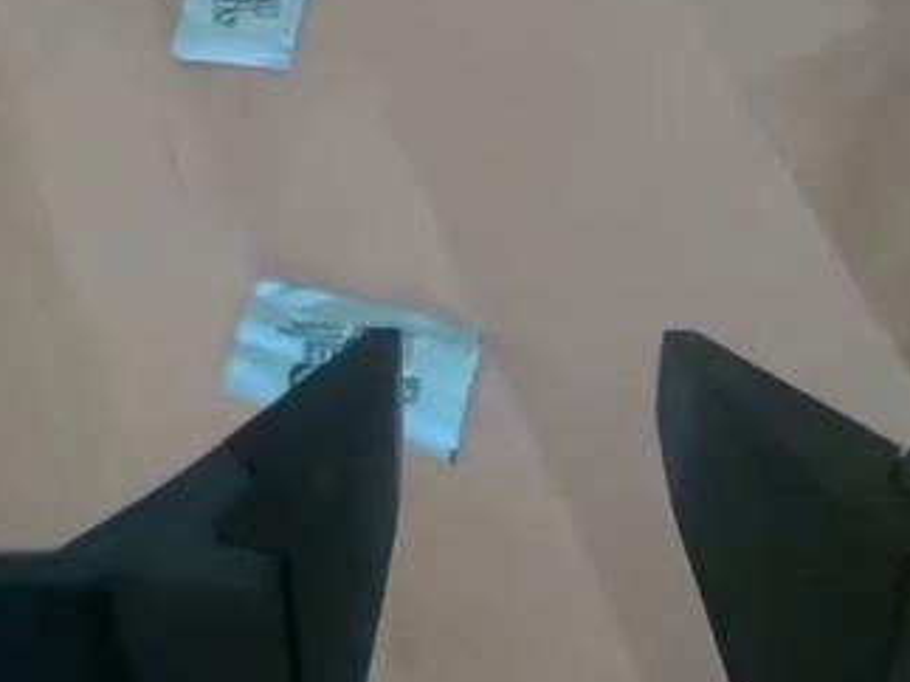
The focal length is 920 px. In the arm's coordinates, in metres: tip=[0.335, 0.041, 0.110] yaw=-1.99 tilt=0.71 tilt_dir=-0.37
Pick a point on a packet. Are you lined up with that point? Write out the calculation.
Packet: pixel (438, 379)
Going straight down, the gripper lands at: (500, 489)
Error right in the image ≈ -0.015 m
Error up in the image ≈ 0.027 m
Image right, in the arm's axes = (cos(yaw), sin(yaw)) = (cos(-1.99), sin(-1.99)) = (-0.407, -0.913)
Image up, in the arm's axes = (-sin(yaw), cos(yaw)) = (0.913, -0.407)
Move = error right · image right + error up · image up = -0.015 · (-0.407, -0.913) + 0.027 · (0.913, -0.407) = (0.031, 0.003) m
Target = tip + move = (0.335, 0.041) + (0.031, 0.003) = (0.366, 0.044) m
Distance to move = √(0.031² + 0.003²) = 0.031 m
Lined up (within 0.02 m)? 0.031 ≥ 0.02, so no
